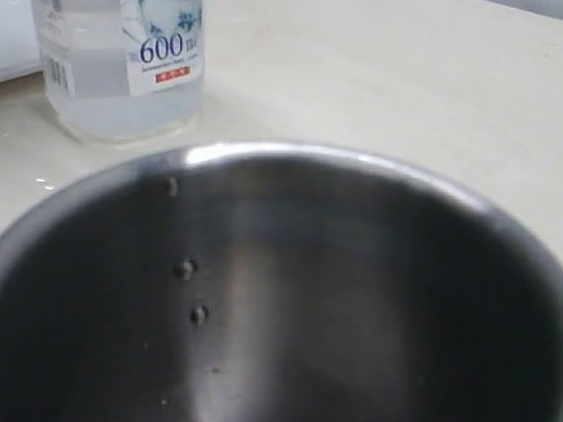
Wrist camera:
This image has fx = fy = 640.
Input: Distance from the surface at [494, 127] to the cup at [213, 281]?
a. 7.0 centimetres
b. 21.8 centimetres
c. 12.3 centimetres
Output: b
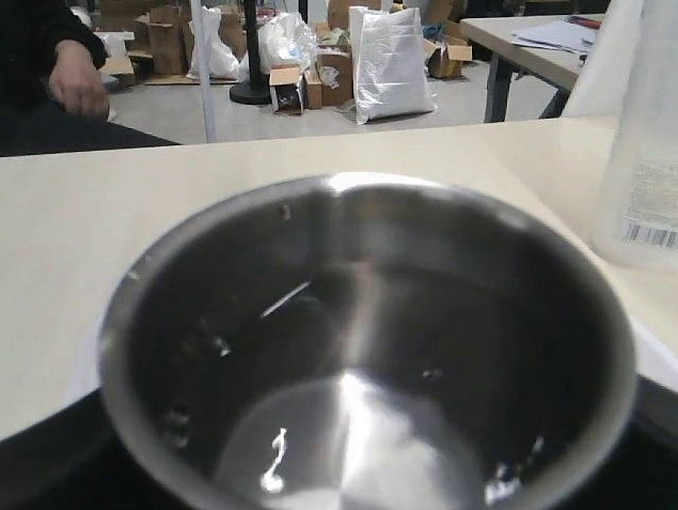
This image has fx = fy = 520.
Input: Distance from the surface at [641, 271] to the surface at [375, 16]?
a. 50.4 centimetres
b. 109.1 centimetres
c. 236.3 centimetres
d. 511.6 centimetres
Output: c
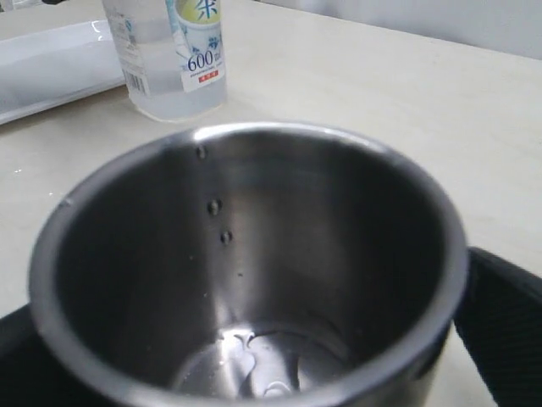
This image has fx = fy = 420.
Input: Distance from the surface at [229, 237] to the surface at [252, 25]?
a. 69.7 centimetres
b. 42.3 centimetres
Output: b
